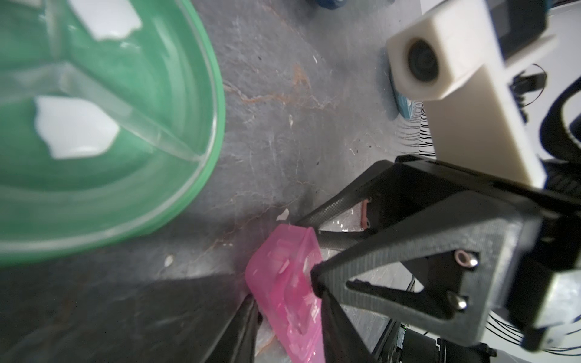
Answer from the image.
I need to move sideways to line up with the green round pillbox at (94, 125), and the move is 4.8 centimeters to the left.
